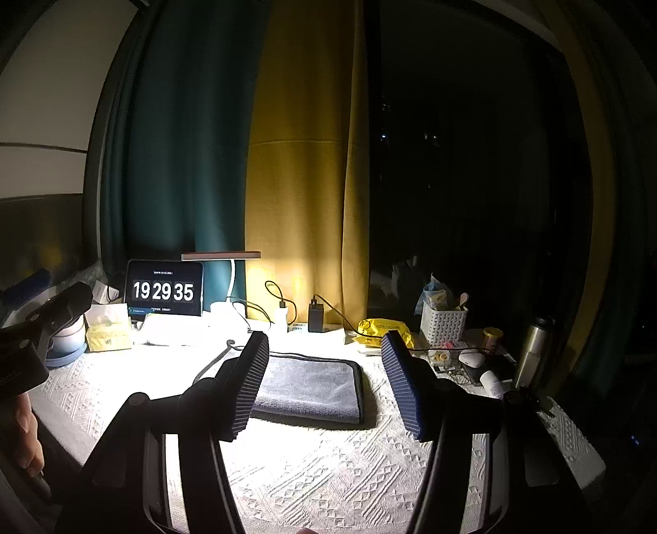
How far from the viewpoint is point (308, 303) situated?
0.67 meters

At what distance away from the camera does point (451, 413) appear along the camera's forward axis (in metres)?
0.06

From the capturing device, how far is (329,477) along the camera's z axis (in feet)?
0.81

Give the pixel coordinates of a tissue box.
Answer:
(108, 331)

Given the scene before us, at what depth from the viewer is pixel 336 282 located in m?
0.65

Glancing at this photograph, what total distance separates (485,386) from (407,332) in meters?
0.23

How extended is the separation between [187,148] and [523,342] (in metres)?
0.96

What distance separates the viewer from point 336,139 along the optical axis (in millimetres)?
537

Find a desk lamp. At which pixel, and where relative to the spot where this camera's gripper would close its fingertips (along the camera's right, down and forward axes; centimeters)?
(221, 256), offset (-19.3, -5.9, 31.1)

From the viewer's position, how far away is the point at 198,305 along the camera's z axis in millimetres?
629

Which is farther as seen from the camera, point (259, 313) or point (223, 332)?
point (259, 313)

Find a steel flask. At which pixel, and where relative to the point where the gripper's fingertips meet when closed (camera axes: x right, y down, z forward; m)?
(534, 353), offset (0.408, 0.129, 0.221)

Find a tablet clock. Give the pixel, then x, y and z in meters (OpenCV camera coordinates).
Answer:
(164, 292), at (-0.452, 0.066, 0.602)

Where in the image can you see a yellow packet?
(383,331)

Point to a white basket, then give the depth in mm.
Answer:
[444,324], 558 mm

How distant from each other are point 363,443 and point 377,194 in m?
0.55

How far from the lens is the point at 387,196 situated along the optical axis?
0.62 metres

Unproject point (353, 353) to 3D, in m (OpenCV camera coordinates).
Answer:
(0.067, 0.203, 0.585)

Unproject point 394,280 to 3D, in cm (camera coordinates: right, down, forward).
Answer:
(18.6, 3.2, 66.6)

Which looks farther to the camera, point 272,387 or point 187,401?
point 272,387

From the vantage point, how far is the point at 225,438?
0.198ft

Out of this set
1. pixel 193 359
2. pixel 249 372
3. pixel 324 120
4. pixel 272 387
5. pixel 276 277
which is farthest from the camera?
pixel 276 277

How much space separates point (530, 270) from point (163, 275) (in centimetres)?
115.2
